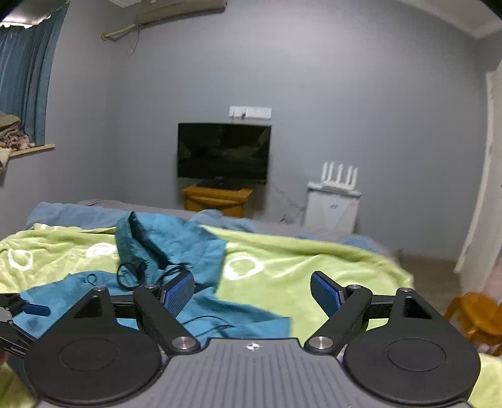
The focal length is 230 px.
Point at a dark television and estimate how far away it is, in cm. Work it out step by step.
Location: (211, 150)
Edges: (221, 179), (224, 123)
Size in the image = sqrt((224 - 221)^2 + (179 - 123)^2) = 56 px
Real size ≈ 45.5 cm
Distance = focal length * real size / size in the image = 230 * 45.5 / 56 = 186.9 cm
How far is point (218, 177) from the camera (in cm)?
188.7
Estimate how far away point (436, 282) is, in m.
1.503
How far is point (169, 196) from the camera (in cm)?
219.7
